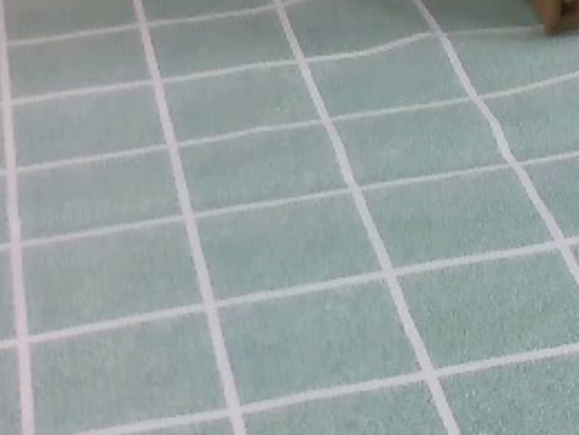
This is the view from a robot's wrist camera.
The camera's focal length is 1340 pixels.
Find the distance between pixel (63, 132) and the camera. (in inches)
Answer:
about 16.5in
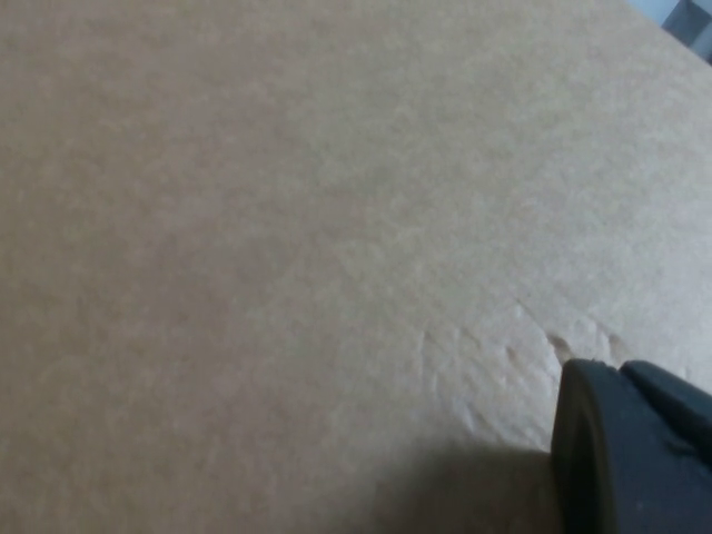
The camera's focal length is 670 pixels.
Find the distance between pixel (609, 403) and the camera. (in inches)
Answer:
about 3.9in
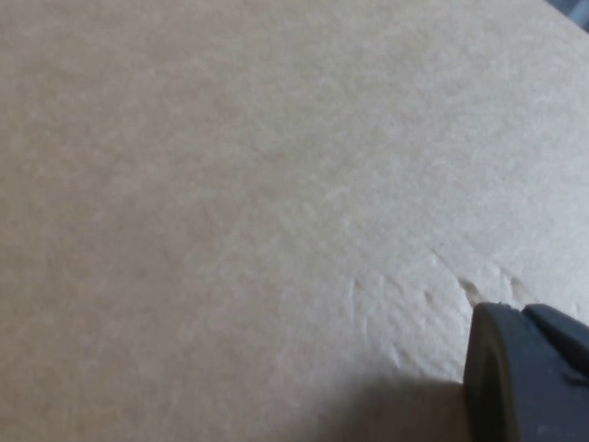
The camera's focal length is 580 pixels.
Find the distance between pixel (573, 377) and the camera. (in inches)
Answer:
about 3.4in
